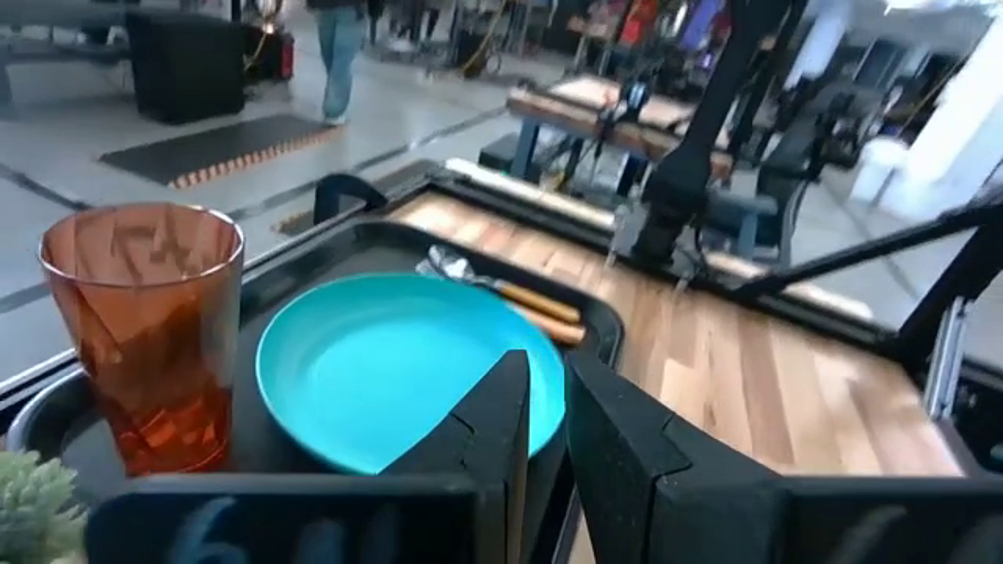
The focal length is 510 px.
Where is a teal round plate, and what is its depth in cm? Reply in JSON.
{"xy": [381, 345], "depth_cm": 46.7}
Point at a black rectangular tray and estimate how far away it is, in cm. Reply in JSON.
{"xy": [370, 245], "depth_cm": 63.1}
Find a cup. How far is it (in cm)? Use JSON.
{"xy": [141, 259], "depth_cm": 29.1}
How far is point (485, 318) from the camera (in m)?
0.519
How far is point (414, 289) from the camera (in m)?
0.526
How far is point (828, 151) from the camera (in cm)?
153.2
